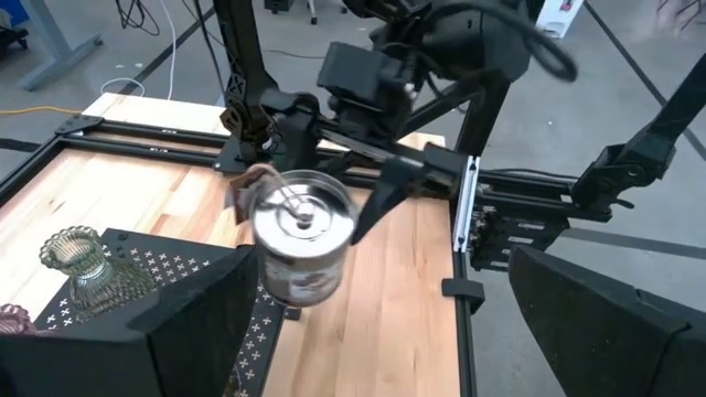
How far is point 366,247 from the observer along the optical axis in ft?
1.840

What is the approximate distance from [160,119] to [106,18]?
10.011ft

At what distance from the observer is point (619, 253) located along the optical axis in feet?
5.302

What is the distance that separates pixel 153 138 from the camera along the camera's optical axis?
2.259 ft

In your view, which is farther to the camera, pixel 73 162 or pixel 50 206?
pixel 73 162

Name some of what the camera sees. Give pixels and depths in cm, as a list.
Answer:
- held holder (303, 238): 24.4 cm

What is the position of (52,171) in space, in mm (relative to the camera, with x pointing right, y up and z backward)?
(-535, 54, -622)

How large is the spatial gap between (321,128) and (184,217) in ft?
1.237

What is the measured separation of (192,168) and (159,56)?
2.454 meters

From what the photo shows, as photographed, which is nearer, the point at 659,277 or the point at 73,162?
the point at 73,162

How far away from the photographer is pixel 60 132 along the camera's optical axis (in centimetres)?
66.6

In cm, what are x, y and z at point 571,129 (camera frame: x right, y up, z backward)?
(137.4, 46.0, -225.3)

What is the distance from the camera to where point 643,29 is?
3.335 m

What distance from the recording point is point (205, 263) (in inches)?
14.67

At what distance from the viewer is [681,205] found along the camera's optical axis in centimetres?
183.7

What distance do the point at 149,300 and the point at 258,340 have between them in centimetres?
28.0

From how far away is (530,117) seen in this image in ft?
7.624

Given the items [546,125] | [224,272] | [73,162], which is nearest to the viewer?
[224,272]
